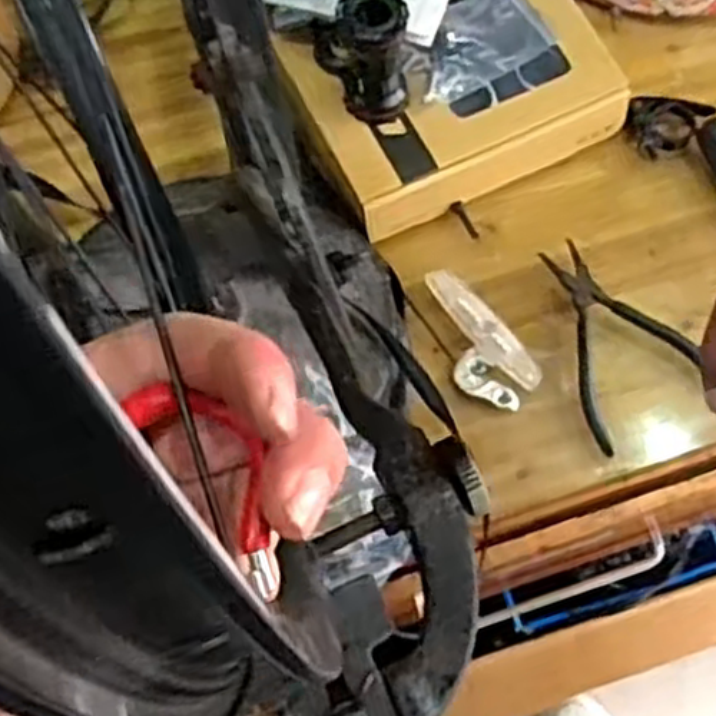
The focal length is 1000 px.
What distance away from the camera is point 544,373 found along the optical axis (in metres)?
0.70

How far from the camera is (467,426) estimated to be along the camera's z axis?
2.272ft

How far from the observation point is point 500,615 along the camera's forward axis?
34.76 inches

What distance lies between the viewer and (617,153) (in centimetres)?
77.3

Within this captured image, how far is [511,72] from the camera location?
0.74m

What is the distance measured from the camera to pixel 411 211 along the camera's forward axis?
2.458 ft

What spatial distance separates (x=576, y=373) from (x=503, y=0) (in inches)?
11.35

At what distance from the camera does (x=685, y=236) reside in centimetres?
73.9

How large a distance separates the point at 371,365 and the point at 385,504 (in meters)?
0.36

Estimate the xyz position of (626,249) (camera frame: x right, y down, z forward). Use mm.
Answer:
(207, -83, 749)

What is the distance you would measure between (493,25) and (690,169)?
0.615 ft

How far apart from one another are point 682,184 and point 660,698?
2.584ft

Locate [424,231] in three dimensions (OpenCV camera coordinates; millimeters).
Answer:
(52, -96, 759)

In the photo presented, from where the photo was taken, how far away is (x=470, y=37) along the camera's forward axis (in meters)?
0.75

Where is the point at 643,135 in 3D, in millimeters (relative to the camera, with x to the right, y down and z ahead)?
(227, -176, 770)

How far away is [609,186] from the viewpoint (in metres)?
0.77

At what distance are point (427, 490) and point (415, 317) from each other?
1.357ft
